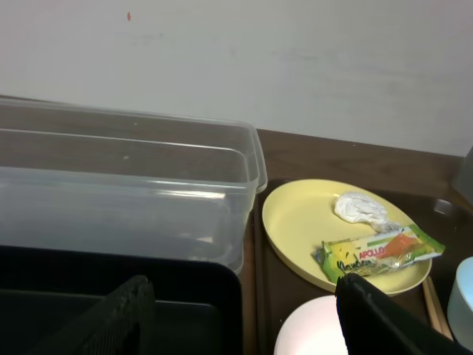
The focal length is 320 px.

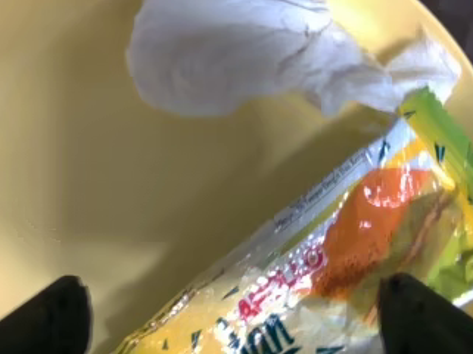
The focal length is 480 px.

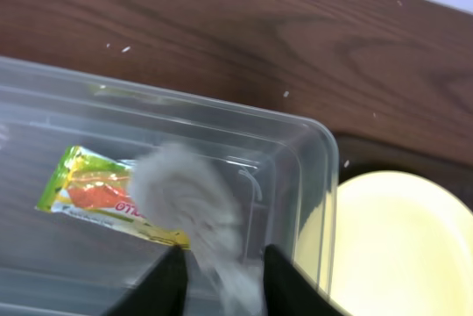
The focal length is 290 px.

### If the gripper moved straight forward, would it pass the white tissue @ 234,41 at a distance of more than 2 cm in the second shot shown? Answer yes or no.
Yes.

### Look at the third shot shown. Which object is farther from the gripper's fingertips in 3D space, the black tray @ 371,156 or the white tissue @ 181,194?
The black tray.

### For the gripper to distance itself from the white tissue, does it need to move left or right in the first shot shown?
Left.

